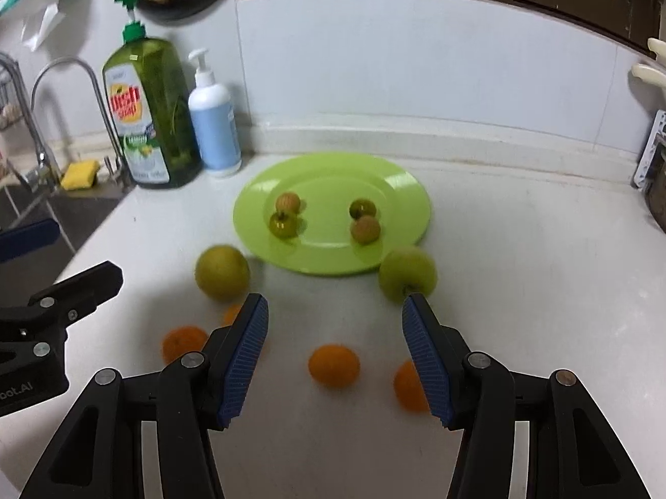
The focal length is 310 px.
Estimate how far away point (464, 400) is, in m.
0.06
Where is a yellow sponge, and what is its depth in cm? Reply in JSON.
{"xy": [80, 174], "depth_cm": 47.2}
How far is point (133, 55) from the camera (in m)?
0.30
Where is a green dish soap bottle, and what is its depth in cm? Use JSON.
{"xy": [145, 87], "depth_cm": 32.0}
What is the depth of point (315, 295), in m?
0.27
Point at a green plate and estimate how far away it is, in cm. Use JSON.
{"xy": [329, 181], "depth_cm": 40.5}
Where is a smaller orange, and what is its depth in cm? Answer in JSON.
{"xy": [185, 339], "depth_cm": 19.7}
